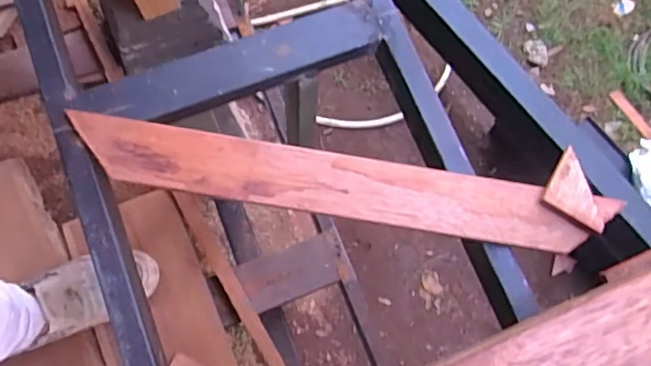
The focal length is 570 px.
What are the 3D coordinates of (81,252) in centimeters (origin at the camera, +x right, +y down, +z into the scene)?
(-40.3, 11.5, 94.7)

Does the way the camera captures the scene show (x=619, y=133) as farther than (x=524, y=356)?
Yes

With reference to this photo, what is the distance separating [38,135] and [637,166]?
178.6 centimetres

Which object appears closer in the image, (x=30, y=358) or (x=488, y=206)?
(x=488, y=206)

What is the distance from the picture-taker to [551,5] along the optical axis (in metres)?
1.840

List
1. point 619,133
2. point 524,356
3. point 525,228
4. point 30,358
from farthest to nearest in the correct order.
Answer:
1. point 619,133
2. point 30,358
3. point 525,228
4. point 524,356

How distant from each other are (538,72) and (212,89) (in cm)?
145.2

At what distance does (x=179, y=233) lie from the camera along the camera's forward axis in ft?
3.185

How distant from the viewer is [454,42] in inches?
62.34

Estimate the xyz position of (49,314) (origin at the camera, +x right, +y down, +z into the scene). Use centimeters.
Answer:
(-40.4, 19.2, 83.9)

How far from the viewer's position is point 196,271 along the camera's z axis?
955 millimetres

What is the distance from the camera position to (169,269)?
94.6 centimetres

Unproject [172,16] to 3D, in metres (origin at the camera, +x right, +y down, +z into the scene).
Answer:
(-0.255, -0.277, 0.954)

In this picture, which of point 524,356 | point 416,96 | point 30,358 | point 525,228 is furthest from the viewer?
point 30,358

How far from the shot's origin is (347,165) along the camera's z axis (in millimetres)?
587

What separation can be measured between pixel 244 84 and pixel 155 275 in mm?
426

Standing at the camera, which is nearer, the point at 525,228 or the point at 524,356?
the point at 524,356

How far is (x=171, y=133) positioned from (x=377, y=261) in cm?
119.3

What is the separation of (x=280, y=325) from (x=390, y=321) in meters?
0.697

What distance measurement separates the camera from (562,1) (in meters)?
1.841

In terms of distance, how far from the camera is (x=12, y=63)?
1.067 metres

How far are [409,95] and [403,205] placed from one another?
0.479 feet

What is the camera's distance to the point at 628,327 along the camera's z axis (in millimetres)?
429
